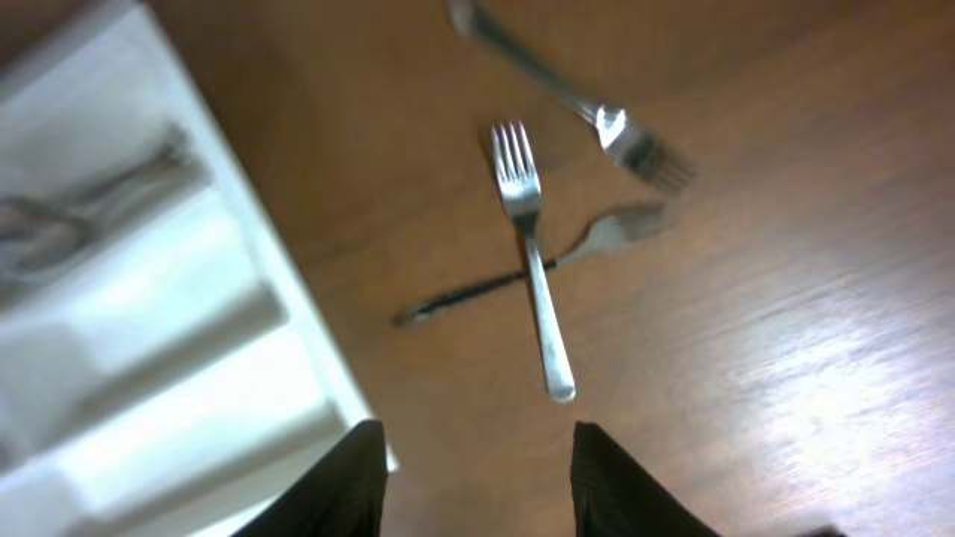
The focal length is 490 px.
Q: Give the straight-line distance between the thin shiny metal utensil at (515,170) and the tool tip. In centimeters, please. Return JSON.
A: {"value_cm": 25.0}
